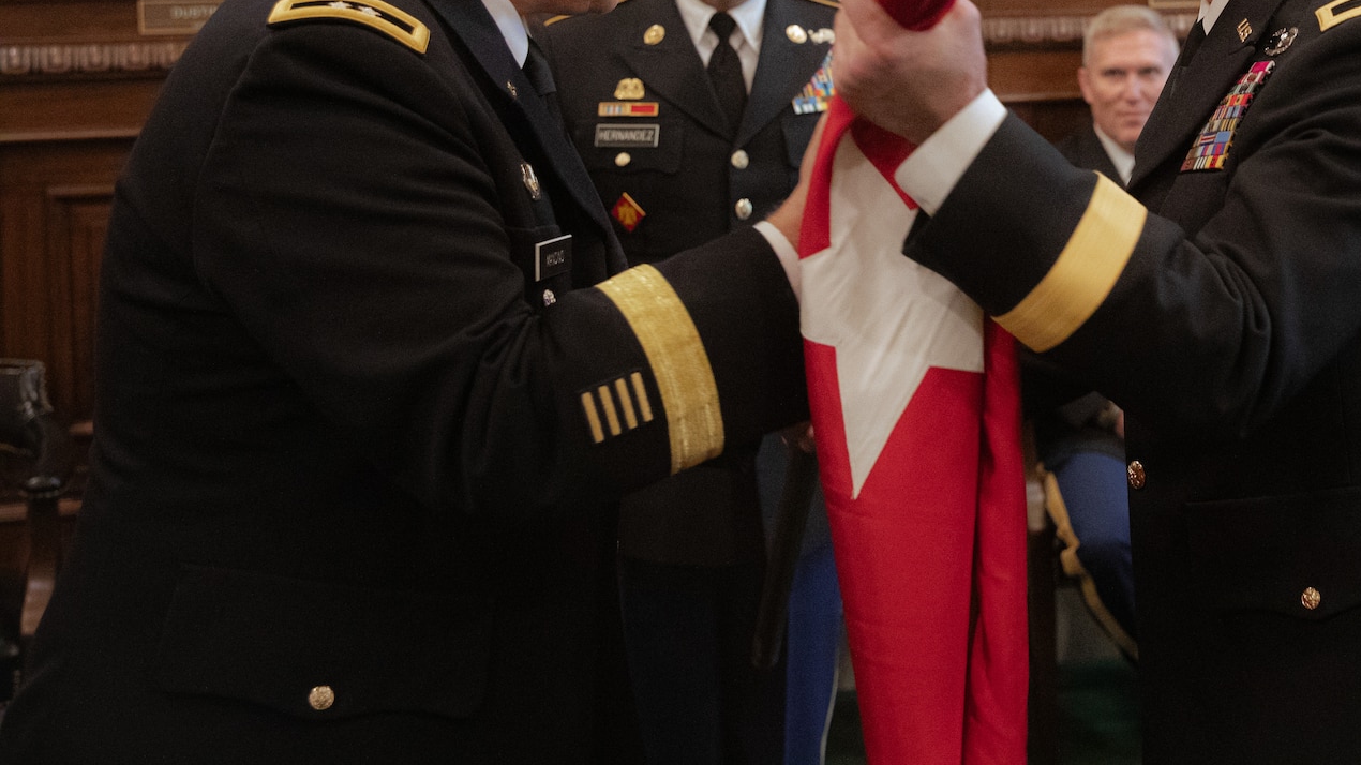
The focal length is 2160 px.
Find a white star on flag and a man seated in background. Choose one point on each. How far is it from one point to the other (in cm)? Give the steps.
White star on flag: at (879, 311), depth ≈ 216.7 cm
Man seated in background: at (1091, 417), depth ≈ 360.5 cm
Offset in the image plane ≈ 44.4 cm
Depth offset = 360.5 - 216.7 = 143.8 cm
Straight-line distance = sqrt(offset in the image plane^2 + depth offset^2) = sqrt(44.4^2 + 143.8^2) = 150.5 cm
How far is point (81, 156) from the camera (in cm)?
366.9
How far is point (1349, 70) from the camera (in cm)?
215.9
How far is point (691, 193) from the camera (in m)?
3.186
